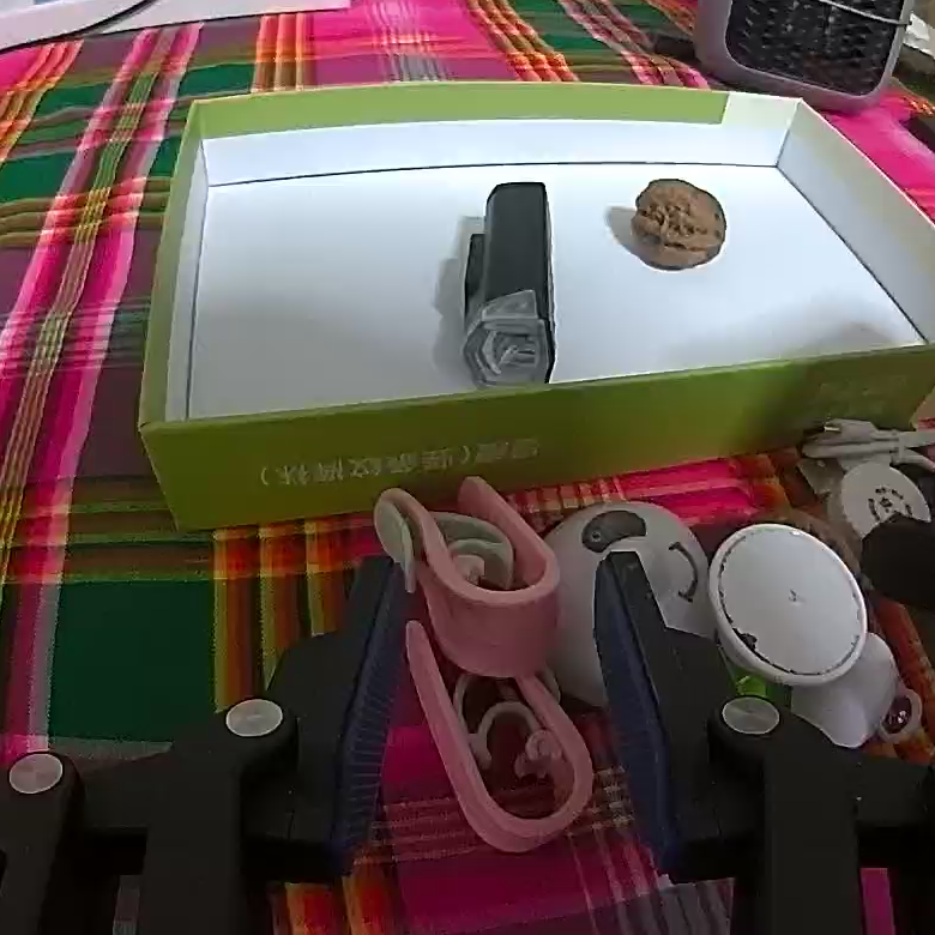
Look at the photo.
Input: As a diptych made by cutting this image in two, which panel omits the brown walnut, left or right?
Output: left
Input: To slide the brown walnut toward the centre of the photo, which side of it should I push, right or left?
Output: right
